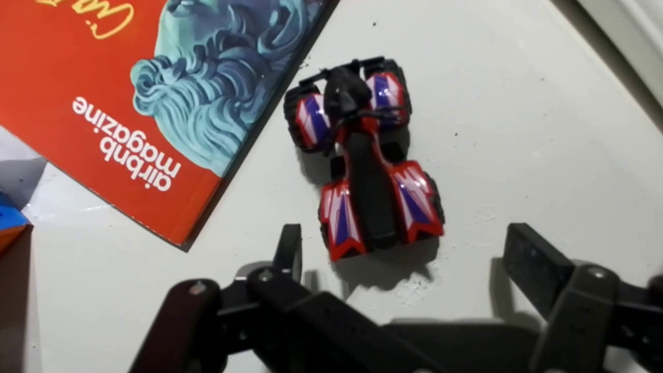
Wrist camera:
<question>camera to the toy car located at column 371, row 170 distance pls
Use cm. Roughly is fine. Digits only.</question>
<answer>15</answer>
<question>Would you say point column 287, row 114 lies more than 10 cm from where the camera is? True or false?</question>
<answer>true</answer>
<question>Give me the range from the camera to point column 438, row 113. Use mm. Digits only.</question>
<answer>182</answer>
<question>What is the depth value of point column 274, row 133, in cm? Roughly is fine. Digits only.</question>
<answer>19</answer>
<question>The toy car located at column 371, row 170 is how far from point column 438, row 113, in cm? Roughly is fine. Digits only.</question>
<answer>6</answer>
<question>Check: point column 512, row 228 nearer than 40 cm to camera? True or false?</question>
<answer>true</answer>
